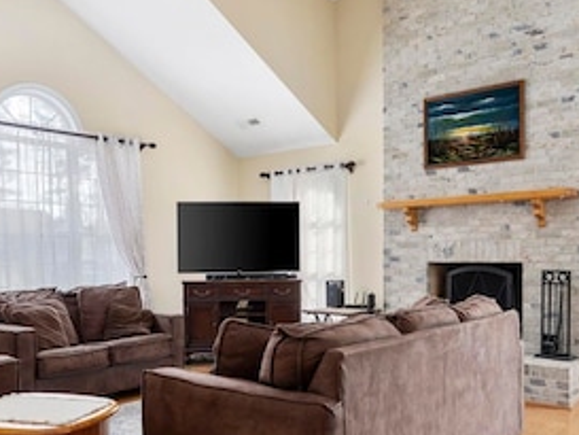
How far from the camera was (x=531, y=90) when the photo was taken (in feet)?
18.8

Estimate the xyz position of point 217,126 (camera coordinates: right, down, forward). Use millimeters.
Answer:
(-916, -1111, 7551)

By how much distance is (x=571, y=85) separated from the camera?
18.0 feet

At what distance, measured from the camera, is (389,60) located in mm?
6772

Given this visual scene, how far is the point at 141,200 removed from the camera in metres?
6.69

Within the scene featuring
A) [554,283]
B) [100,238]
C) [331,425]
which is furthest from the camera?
[100,238]

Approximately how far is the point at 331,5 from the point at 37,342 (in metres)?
5.08

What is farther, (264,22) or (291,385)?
(264,22)

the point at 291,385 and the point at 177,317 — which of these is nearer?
the point at 291,385

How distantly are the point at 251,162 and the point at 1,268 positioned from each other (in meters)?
3.52

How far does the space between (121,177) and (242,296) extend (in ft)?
6.07

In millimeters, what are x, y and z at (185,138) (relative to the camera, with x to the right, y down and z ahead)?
(-1290, -937, 7397)

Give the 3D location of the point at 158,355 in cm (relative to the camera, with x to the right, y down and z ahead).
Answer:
(-120, 127, 532)

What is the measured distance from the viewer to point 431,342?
9.26ft

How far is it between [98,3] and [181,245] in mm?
2598

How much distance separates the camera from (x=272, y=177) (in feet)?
25.1

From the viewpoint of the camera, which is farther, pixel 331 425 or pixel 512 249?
pixel 512 249

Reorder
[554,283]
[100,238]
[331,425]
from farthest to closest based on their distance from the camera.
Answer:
[100,238], [554,283], [331,425]

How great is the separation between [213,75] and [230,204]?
1.42 meters

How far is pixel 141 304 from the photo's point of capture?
19.1 ft

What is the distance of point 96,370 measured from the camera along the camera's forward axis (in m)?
4.76

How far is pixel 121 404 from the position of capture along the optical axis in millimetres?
4801

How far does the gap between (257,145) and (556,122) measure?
3540 mm
